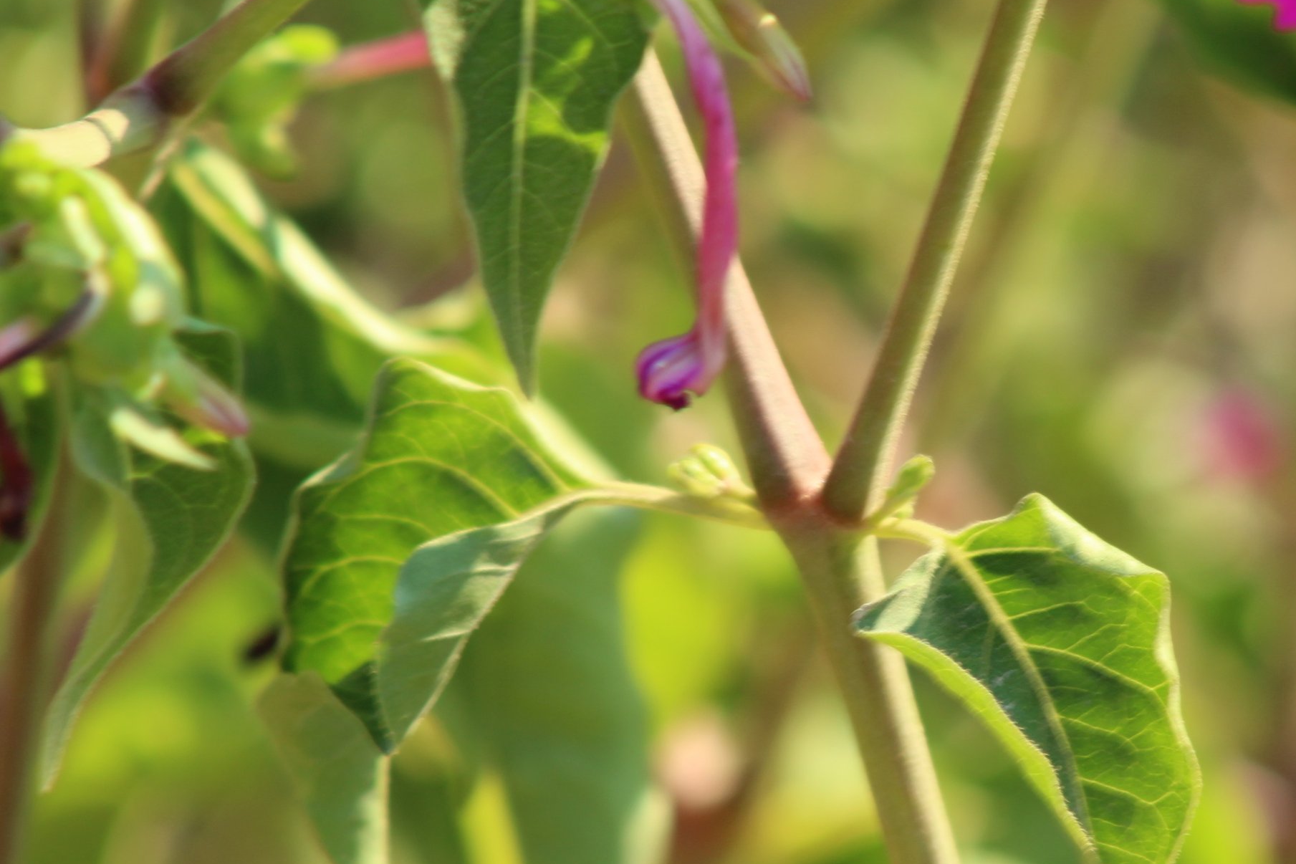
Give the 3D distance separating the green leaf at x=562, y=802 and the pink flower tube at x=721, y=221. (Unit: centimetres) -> 10.2 cm
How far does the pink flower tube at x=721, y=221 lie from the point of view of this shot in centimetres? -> 23.0 cm
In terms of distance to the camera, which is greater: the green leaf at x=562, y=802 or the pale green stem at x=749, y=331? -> the green leaf
